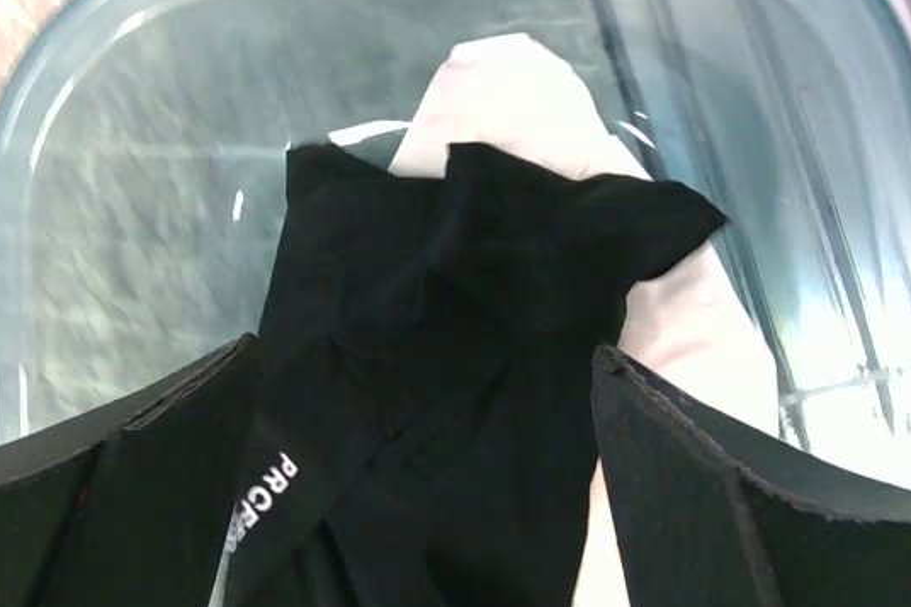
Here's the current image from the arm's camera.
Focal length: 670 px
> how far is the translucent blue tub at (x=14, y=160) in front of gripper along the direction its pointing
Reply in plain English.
The fingertips would draw level with the translucent blue tub at (x=14, y=160) after a forward move of 0.064 m.
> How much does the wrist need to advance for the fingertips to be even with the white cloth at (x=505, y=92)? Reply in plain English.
The along-axis distance from the fingertips to the white cloth at (x=505, y=92) works out to 0.113 m.
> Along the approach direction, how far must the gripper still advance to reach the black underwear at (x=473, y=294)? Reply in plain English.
To be level with the black underwear at (x=473, y=294), the gripper must still advance 0.050 m.
